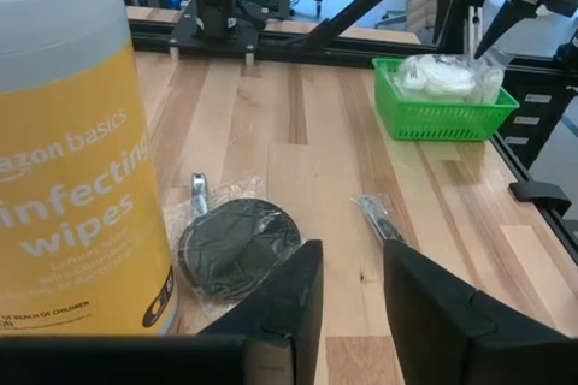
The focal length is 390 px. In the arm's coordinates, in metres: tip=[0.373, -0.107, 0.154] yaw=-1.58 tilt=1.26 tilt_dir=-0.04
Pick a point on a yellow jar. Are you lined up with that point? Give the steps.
Yellow jar: pixel (45, 163)
Where the gripper would land if lowered vertically: below the image
Gap right in the image ≈ -0.105 m
Gap up in the image ≈ 0.034 m
Image right, in the arm's axes = (cos(yaw), sin(yaw)) = (cos(-1.58), sin(-1.58)) = (-0.009, -1.000)
Image up, in the arm's axes = (-sin(yaw), cos(yaw)) = (1.000, -0.009)
Move = gap right × image right + gap up × image up = -0.105 × (-0.009, -1.000) + 0.034 × (1.000, -0.009) = (0.035, 0.105) m
Goal = tip + move = (0.373, -0.107) + (0.035, 0.105) = (0.408, -0.002) m
Distance to move = √(0.035² + 0.105²) = 0.111 m
Lined up (within 0.02 m)? 0.111 ≥ 0.02, so no
